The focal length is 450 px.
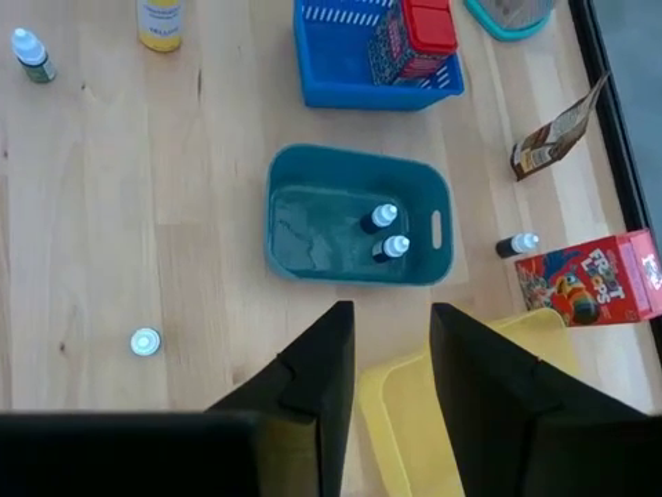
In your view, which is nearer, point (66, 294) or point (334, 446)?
point (334, 446)

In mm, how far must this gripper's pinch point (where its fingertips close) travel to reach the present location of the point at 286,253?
279

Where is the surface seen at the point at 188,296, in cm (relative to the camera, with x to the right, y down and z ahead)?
(-11.0, 3.7, 35.3)

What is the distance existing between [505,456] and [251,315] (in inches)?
12.34

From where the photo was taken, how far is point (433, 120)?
1.522ft

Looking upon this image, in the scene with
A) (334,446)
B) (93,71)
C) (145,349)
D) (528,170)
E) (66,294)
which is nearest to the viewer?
(334,446)

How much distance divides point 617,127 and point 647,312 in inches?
11.71

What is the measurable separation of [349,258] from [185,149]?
16.6 cm

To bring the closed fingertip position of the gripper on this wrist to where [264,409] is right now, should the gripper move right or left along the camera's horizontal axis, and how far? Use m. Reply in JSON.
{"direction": "left", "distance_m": 0.025}

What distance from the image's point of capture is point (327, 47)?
17.25 inches

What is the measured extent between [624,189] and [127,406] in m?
0.574

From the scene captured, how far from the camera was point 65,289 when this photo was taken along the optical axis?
32.9 cm

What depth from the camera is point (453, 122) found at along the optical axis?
47.2cm

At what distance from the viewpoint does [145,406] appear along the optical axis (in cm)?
32.9

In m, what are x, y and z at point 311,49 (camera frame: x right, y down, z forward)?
(-0.019, -0.192, 0.432)

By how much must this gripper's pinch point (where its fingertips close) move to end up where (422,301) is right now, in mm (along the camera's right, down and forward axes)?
(70, 32, 308)

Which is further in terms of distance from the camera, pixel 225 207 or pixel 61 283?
pixel 225 207

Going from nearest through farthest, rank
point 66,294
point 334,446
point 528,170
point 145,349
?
point 334,446 → point 145,349 → point 66,294 → point 528,170

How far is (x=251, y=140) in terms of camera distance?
396mm

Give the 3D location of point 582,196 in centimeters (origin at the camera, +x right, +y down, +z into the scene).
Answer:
(29.7, -6.1, 51.1)

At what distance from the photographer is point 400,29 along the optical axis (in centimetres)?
38.8

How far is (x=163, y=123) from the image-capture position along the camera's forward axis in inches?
14.76

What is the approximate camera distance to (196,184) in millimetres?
373

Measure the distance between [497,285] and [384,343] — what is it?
0.458 feet

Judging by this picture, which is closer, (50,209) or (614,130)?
(50,209)

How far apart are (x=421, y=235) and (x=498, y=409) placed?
34.3 cm

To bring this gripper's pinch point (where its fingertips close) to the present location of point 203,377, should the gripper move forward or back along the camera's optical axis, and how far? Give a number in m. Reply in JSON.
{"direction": "forward", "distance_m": 0.237}
